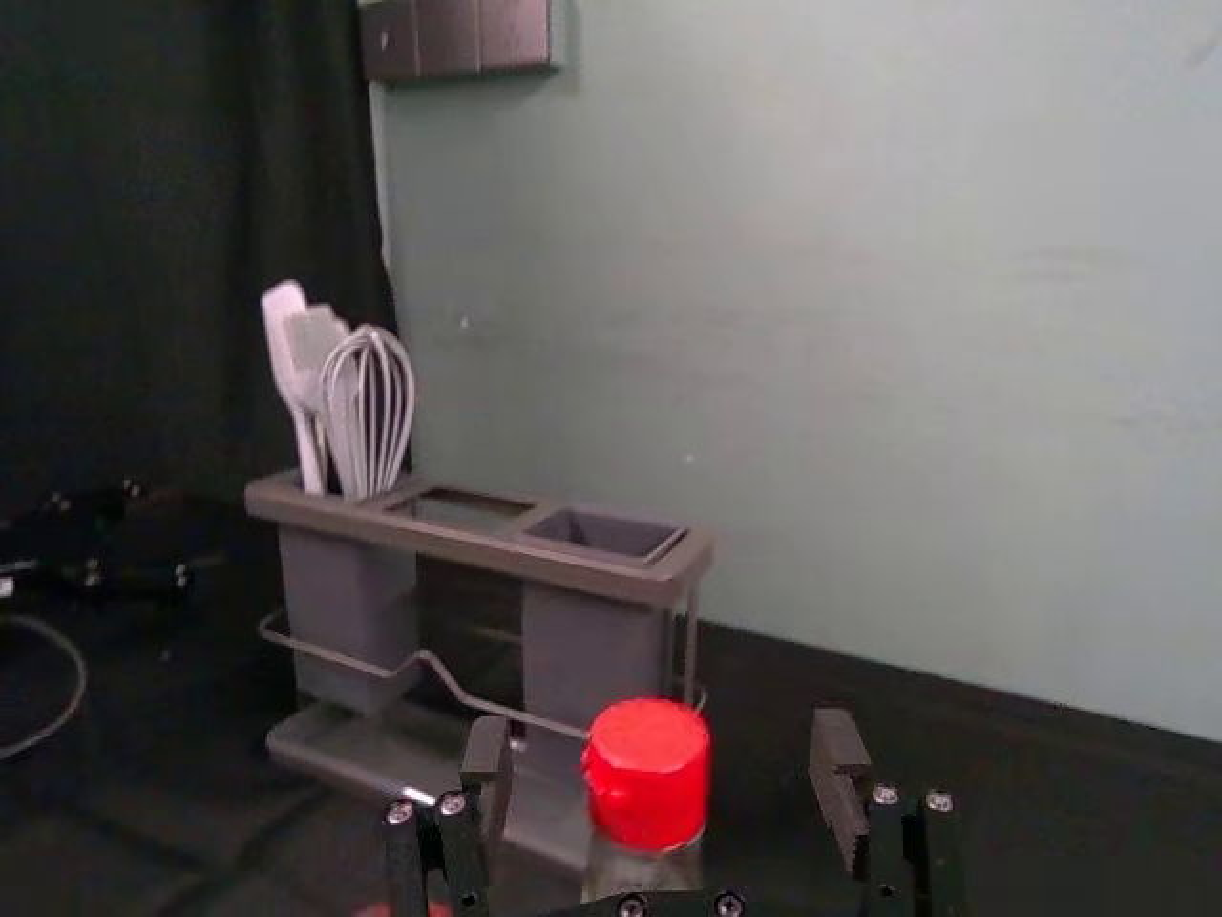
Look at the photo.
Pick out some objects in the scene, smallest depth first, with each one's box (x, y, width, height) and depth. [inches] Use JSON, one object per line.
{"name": "bottle with red cap", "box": [582, 697, 128, 205], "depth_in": 6.6}
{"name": "gray utensil holder", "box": [523, 506, 162, 268], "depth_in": 12.7}
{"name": "gray utensil holder", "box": [279, 527, 139, 189], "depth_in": 14.9}
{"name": "white spatula", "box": [262, 281, 63, 214], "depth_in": 15.4}
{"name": "black curtain", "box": [0, 0, 393, 512], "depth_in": 32.2}

